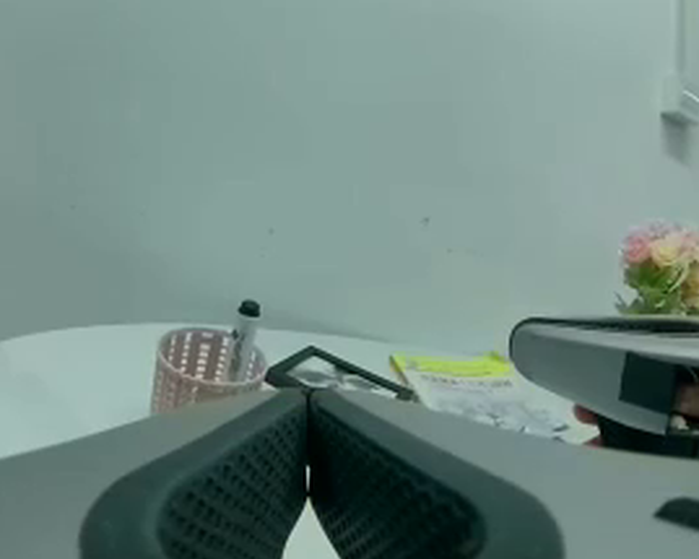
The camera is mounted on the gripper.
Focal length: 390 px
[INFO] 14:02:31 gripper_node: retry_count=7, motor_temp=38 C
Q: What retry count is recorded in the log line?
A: The recorded retry count is 7.
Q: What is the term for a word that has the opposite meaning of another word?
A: Such a word is called an antonym.
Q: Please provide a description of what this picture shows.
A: The picture shows the dark, textured fingers of a gripper in front of a white table that holds a pink perforated cup with a marker, a black-framed object and a printed booklet, with another gripper-like device and flowers at the right.
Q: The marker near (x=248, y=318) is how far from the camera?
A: 10.7 in
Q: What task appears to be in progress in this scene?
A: It appears that grippers are being positioned to handle the items on the table.
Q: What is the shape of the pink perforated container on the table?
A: The container is cylindrical.
